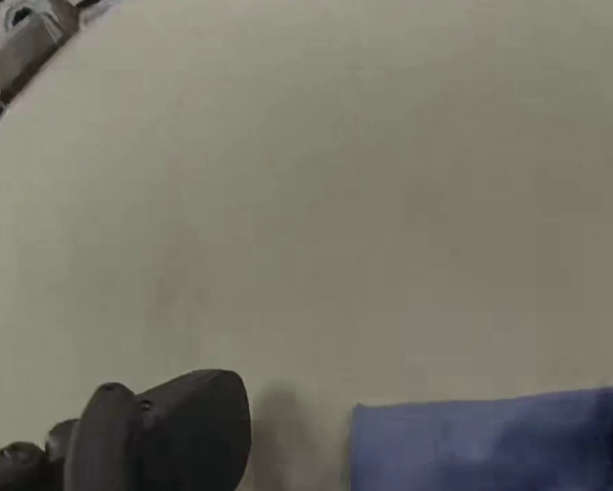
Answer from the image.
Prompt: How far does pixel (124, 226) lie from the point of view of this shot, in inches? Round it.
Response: 8 in

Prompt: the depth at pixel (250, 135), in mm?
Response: 206 mm

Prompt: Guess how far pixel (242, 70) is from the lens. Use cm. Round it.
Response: 26 cm

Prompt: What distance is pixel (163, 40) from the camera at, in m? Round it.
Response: 0.38 m

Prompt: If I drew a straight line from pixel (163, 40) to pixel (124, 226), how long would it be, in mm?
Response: 269 mm

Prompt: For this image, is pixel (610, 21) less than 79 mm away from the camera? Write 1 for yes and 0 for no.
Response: 0

